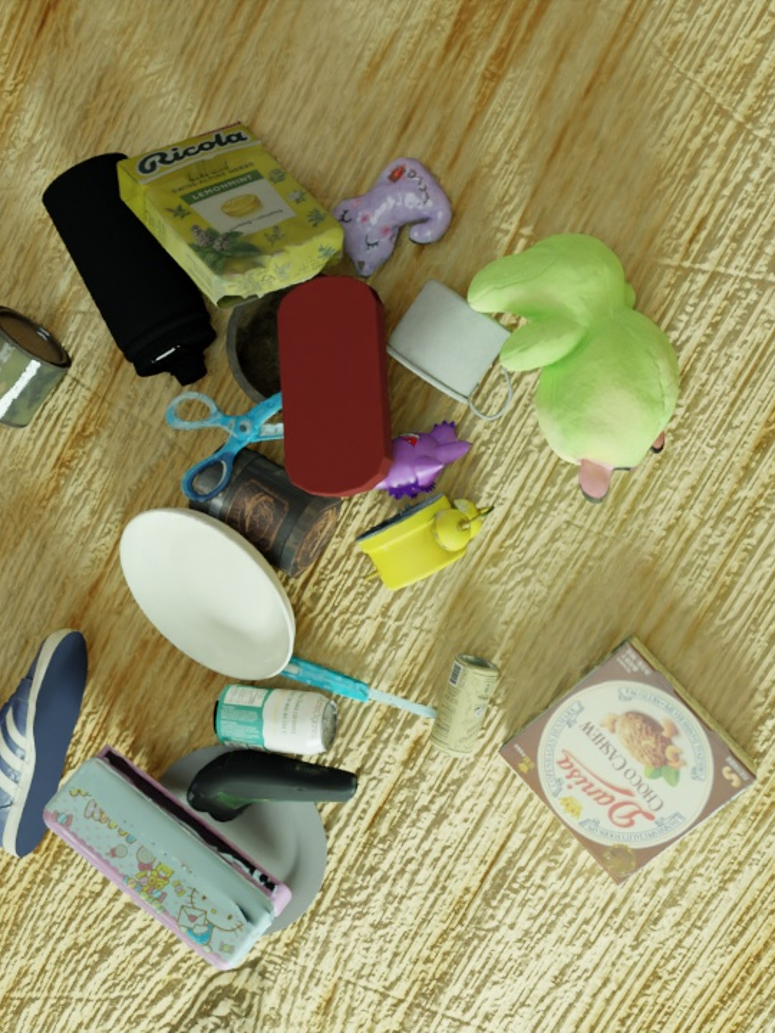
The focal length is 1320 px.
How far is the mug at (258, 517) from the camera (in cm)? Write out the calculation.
Edge pixels: (233, 463), (332, 536)
True size across the line of sight ≈ 10.6 cm
Size in pixels = √((332 - 233)² + (536 - 463)²) = 123 px
Depth = focal length × true size / size in pixels = 1320 × 10.6 / 123 = 113.8 cm
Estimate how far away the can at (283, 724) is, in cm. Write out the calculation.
Edge pixels: (214, 712), (337, 725)
True size across the line of sight ≈ 10.8 cm
Size in pixels = √((337 - 214)² + (725 - 712)²) = 124 px
Depth = focal length × true size / size in pixels = 1320 × 10.8 / 124 = 115.0 cm
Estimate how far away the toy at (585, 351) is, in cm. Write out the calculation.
Edge pixels: (512, 254), (638, 465)
True size across the line of sight ≈ 18.7 cm
Size in pixels = √((638 - 512)² + (465 - 254)²) = 246 px
Depth = focal length × true size / size in pixels = 1320 × 18.7 / 246 = 100.3 cm
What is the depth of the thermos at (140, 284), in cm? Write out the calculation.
Edge pixels: (79, 162), (195, 382)
True size across the line of sight ≈ 21.7 cm
Size in pixels = √((195 - 79)² + (382 - 162)²) = 249 px
Depth = focal length × true size / size in pixels = 1320 × 21.7 / 249 = 115.0 cm
